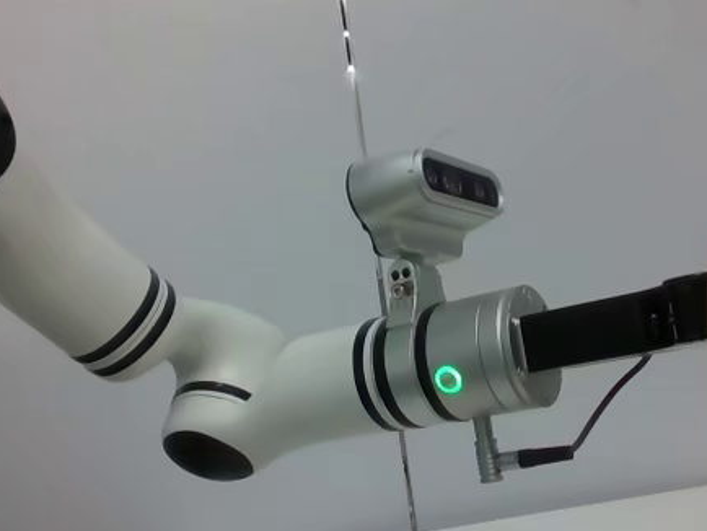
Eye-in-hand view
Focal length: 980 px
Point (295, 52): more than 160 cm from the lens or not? no
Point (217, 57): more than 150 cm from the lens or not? no
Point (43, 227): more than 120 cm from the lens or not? no
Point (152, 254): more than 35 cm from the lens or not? yes
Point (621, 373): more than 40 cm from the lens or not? yes
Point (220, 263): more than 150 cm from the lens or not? no
